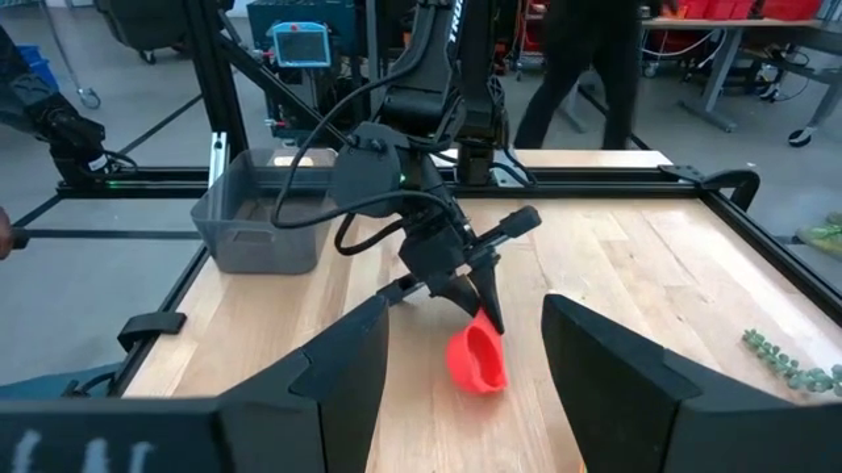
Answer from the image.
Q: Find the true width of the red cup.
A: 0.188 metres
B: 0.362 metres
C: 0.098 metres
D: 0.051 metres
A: D
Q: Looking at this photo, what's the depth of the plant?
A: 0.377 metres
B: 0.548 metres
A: A
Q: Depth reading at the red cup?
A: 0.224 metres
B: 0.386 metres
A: B
